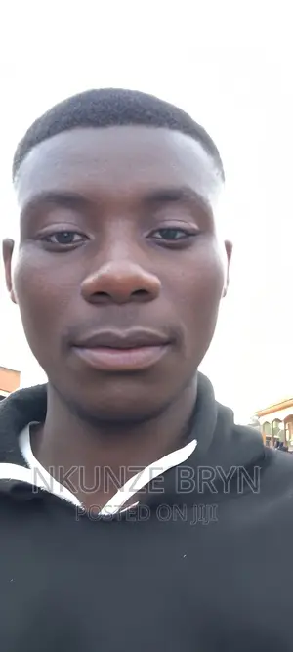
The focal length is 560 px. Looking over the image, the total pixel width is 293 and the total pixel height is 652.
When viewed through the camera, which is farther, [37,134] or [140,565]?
[37,134]

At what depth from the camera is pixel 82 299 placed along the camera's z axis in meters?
1.01

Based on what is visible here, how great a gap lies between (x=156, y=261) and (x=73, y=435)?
417 mm

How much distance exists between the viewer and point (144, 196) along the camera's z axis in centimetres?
104

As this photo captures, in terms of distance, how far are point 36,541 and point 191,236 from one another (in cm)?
65

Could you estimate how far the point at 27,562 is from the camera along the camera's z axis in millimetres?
1042

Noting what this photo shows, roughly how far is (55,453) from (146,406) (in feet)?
1.00

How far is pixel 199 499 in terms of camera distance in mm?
1094

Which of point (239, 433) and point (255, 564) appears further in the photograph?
point (239, 433)

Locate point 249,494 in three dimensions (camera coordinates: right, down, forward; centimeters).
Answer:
(21, 34, 112)

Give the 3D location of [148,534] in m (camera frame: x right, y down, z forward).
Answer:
(0.00, 0.38, 1.03)

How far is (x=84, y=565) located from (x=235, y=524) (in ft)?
0.95

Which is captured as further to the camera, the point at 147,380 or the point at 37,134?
the point at 37,134

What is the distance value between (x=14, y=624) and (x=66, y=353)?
0.48m

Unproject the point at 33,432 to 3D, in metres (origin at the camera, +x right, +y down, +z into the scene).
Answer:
(-0.27, 0.26, 1.36)

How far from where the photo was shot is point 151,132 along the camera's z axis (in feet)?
3.70

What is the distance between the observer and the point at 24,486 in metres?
1.11

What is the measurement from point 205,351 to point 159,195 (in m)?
0.32

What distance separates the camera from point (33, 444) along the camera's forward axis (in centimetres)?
131

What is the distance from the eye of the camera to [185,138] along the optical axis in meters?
1.17

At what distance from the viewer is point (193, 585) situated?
38.6 inches
